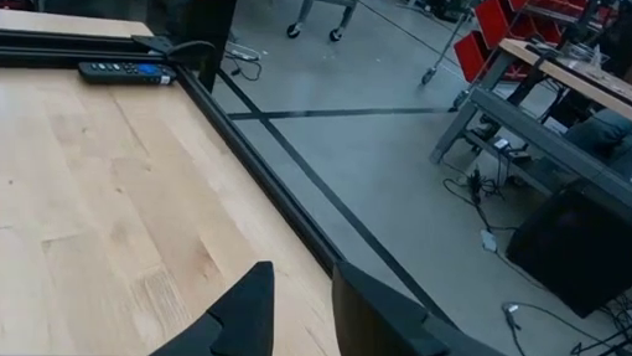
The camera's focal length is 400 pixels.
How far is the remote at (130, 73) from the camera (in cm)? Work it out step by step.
Physical size ≈ 13.6 cm
Edges: (79, 72), (175, 74)
Apparent size = sqrt((175 - 79)^2 + (74 - 72)^2) = 96 px
Depth = focal length * physical size / apparent size = 400 * 13.6 / 96 = 56.7 cm
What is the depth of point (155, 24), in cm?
234.6
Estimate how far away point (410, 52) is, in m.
4.553
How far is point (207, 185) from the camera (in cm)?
48.0
